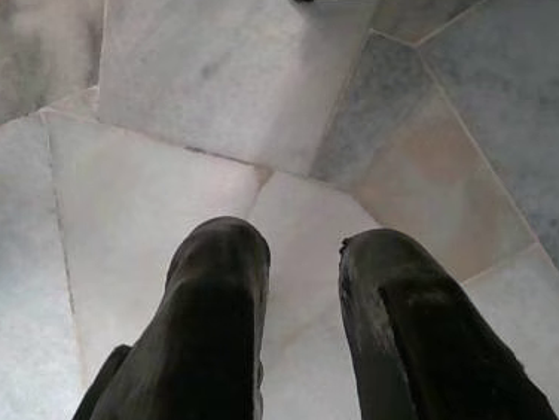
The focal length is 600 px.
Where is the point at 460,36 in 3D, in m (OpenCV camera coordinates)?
(0.195, -0.187, 0.650)

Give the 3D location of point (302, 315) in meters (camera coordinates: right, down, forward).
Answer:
(0.025, 0.114, 0.646)

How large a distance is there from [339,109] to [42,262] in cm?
35.5

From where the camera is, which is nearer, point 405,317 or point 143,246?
point 405,317

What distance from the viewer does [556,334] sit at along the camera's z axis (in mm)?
663

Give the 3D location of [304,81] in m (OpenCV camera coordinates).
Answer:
(0.026, -0.137, 0.643)

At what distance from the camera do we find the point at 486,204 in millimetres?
655

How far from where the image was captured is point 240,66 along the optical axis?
2.099 feet

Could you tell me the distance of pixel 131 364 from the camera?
6.7 centimetres

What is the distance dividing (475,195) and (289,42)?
0.261m

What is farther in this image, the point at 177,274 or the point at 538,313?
the point at 538,313

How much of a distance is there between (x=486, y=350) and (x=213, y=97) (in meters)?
0.597

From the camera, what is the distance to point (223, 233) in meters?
0.090

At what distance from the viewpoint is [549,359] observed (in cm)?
66.3

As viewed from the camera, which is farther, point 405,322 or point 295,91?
point 295,91

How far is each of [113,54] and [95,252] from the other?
21.0 centimetres

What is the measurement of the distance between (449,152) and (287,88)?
189 millimetres

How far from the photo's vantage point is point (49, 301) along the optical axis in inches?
24.84

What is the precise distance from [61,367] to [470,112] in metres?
0.516

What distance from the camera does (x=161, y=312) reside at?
0.073 metres

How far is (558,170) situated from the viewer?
659mm
